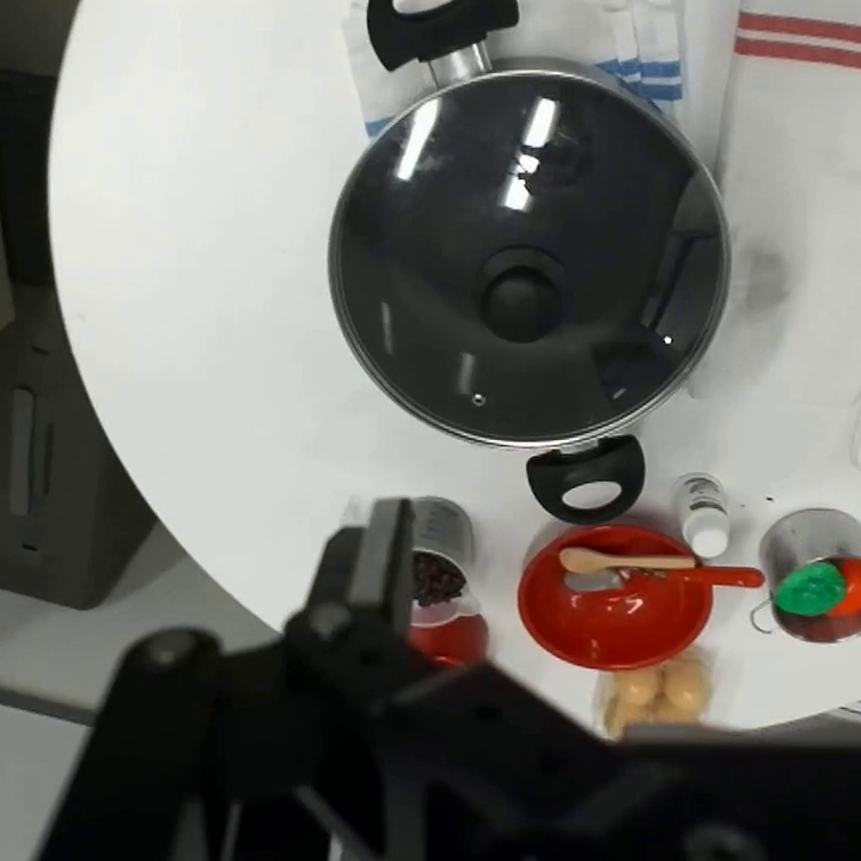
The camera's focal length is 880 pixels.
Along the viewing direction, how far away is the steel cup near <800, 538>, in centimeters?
73.7
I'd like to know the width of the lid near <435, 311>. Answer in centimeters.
24.4
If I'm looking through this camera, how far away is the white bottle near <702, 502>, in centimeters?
71.7
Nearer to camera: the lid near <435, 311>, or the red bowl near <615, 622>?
lid
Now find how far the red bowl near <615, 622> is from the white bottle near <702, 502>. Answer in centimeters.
15.7
